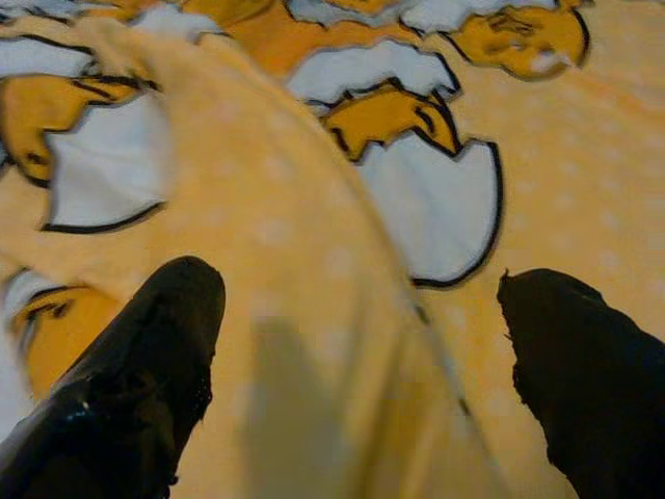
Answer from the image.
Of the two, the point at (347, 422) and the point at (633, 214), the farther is the point at (633, 214).
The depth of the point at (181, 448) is 74mm.
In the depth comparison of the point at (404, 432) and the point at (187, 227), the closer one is the point at (404, 432).
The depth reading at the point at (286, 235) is 155mm.
